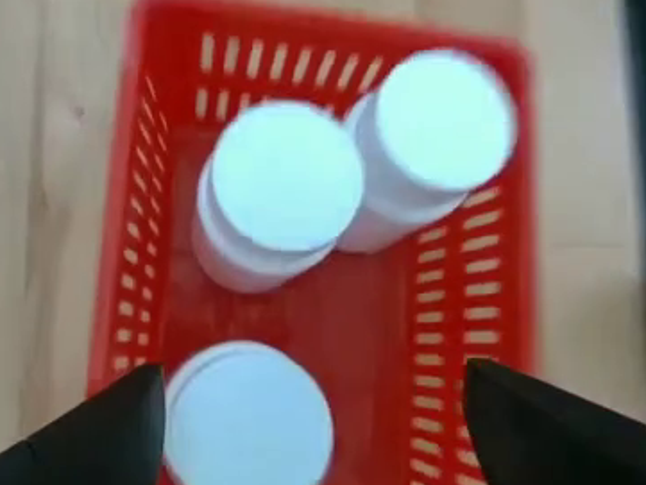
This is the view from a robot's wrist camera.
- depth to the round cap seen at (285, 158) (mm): 133
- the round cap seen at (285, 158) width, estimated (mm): 35
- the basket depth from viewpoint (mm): 206
